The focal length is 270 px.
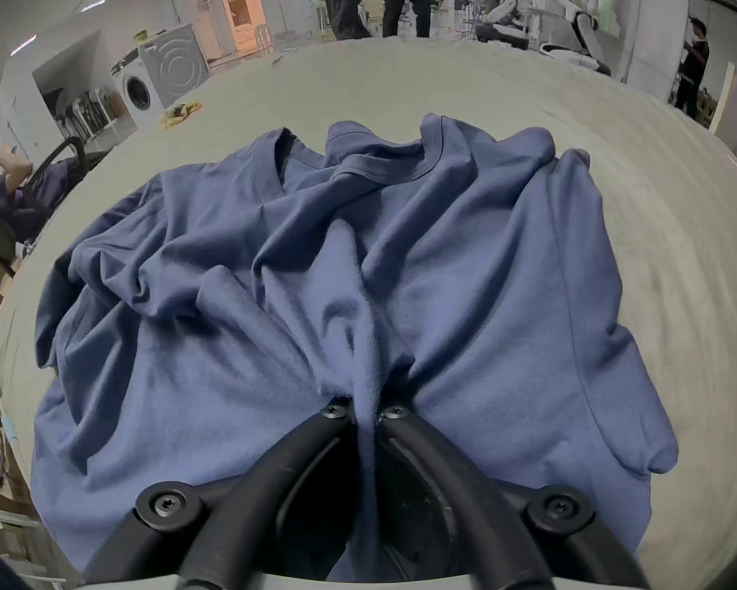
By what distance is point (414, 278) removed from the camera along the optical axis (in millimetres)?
130

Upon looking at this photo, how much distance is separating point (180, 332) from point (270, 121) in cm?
29.5

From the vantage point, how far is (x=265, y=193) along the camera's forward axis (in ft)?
0.54

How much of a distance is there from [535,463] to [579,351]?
5.1cm

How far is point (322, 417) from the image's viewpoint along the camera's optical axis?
8.7 cm

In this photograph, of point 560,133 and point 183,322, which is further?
point 560,133

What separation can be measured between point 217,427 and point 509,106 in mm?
432

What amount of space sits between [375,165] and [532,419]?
15.3 cm

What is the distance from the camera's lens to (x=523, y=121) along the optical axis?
24.8cm

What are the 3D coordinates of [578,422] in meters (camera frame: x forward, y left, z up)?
(0.086, -0.088, -0.056)

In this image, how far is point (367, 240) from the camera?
139 millimetres

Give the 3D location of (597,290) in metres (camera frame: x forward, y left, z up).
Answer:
(0.102, -0.110, 0.000)

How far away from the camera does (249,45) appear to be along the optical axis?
4037 mm

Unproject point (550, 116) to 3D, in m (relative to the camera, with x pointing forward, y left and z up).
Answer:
(0.258, -0.245, 0.231)

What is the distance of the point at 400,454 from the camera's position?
0.238 feet

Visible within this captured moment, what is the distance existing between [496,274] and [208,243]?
0.15 metres

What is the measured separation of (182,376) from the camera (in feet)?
0.41

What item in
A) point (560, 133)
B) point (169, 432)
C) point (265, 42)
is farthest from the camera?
point (265, 42)

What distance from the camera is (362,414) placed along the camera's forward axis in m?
0.09

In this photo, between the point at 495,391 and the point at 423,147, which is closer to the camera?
the point at 495,391

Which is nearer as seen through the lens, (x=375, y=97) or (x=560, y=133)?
(x=560, y=133)

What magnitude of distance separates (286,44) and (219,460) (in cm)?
603.6

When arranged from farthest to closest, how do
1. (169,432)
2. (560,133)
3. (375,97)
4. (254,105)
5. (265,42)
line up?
1. (265,42)
2. (254,105)
3. (375,97)
4. (560,133)
5. (169,432)
